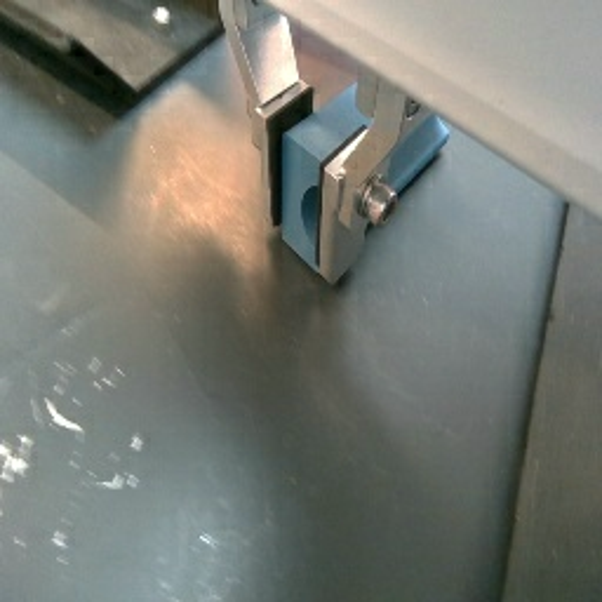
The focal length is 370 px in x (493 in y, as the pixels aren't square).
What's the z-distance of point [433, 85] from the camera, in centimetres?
approximately 7.0 centimetres
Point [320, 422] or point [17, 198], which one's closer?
point [320, 422]
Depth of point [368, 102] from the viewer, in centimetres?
approximately 10.7 centimetres
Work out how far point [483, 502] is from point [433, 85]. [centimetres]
approximately 9.7 centimetres
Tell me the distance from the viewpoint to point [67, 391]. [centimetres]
approximately 12.1 centimetres
